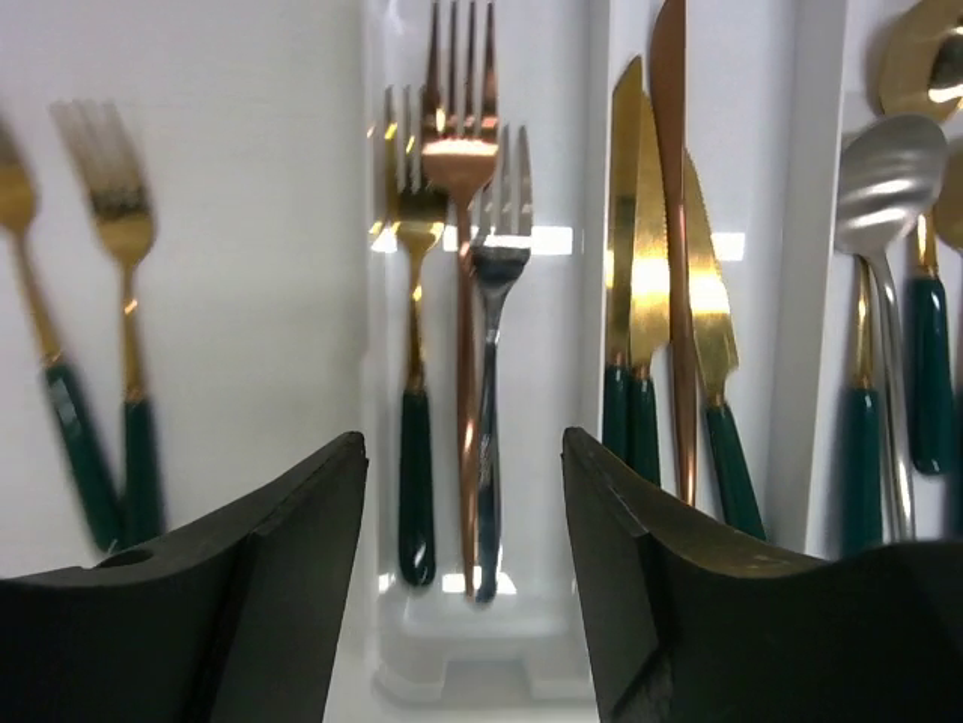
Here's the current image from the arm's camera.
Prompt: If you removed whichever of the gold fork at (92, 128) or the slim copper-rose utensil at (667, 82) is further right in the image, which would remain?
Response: the gold fork

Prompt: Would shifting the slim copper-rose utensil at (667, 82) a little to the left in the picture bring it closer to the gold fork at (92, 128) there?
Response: yes

